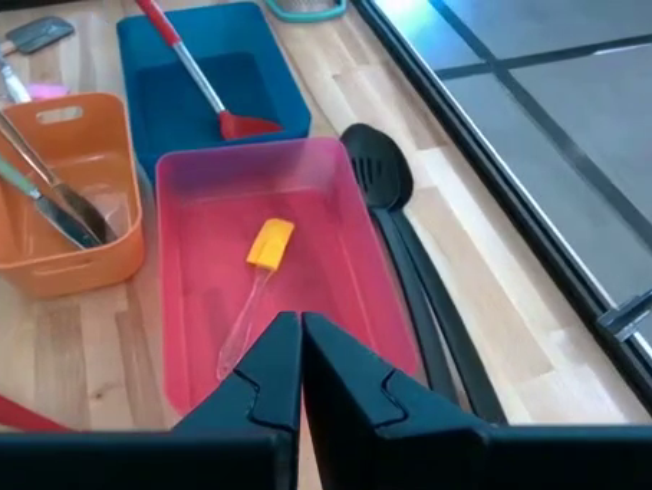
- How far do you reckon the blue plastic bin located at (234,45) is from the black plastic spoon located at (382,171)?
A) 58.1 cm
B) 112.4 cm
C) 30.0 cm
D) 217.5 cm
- C
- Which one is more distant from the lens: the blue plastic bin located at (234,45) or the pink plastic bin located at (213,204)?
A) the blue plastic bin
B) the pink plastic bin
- A
